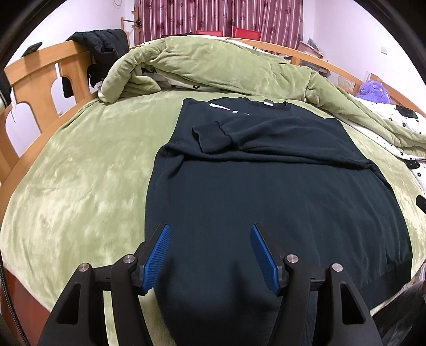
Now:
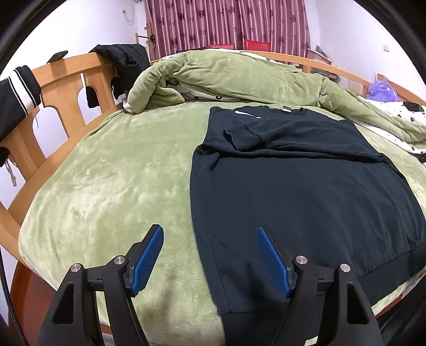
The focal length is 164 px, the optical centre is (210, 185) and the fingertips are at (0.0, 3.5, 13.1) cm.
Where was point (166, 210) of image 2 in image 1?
[122, 224]
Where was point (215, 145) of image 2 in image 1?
[179, 147]
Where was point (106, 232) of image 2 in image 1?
[69, 245]
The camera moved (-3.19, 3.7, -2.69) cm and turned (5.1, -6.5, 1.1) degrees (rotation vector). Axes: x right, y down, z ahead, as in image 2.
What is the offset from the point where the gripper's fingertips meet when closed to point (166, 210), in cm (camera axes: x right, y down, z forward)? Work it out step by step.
Same point in image 1: (122, 224)
Lens distortion: too large to triangulate
Depth by eye ≈ 22.9 cm
Right of the camera ≈ -6.4 cm
Down from the camera ≈ 3.6 cm
From the fingertips = (right, down, depth) − fingertips = (-6.4, 3.6, 22.9) − (0.0, 3.5, 13.1) = (-6.4, 0.1, 9.8) cm
Between the fingers? no
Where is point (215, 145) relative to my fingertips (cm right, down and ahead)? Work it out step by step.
Same point in image 1: (179, 147)
Lens distortion: small
Without the rotation = (179, 147) rotated by (-5.1, 6.5, -1.1) degrees = (198, 163)
Parallax in y = 163 − 145 = 18 px
Pixels from centre = 163 − 185 = -22 px
Depth = (focal length × move down − pixels from centre × move ahead) / parallax = (164 × 3.7 − (-22) × (-2.69)) / 18 = (606.8 − 59.18) / 18 = 547.62 / 18 = 30.4 cm
Right of the camera = (x − centre x) × depth / focal length = (215 − 210) × 30.4 / 164 = 0.9 cm
Down from the camera = (y − centre y) × depth / focal length = (145 − 185) × 30.4 / 164 = -7.4 cm
From the fingertips = (right, down, depth) − fingertips = (0.9, -7.4, 30.4) − (0.0, 3.5, 13.1) = (0.9, -10.9, 17.3) cm
Between the fingers? no
